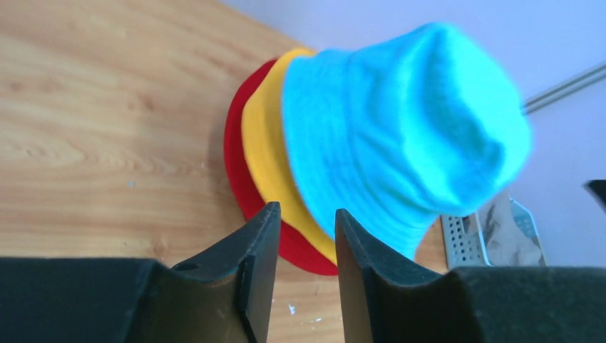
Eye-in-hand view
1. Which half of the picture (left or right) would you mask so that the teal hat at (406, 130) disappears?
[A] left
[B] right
[B] right
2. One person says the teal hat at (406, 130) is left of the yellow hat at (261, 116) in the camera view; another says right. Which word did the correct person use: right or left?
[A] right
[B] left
[A] right
